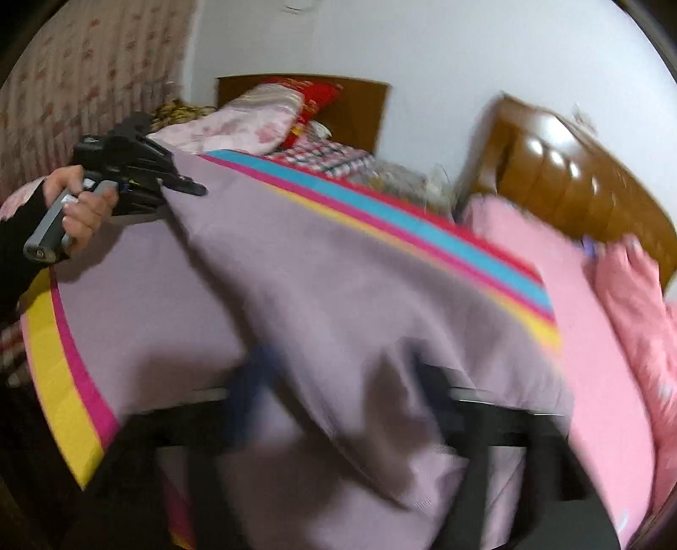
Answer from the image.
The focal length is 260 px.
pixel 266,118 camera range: 108 cm.
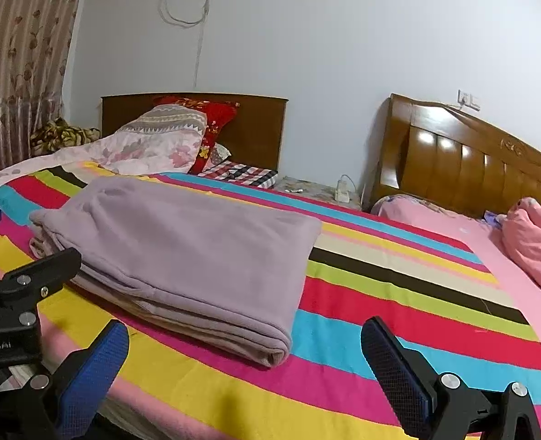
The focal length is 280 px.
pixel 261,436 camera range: 13 cm.
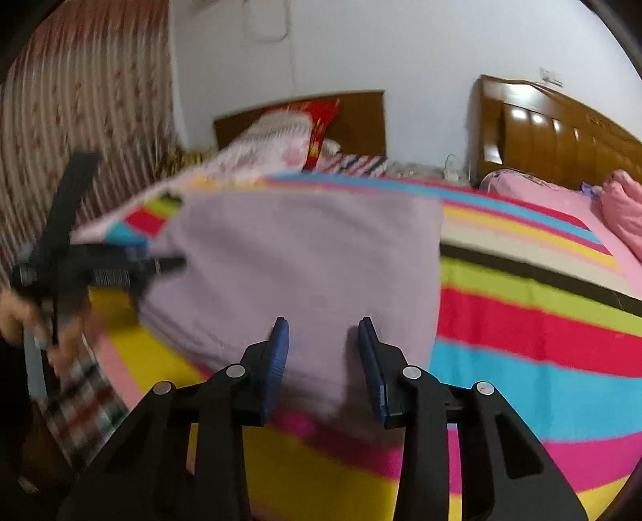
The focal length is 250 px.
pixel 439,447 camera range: 4 cm.
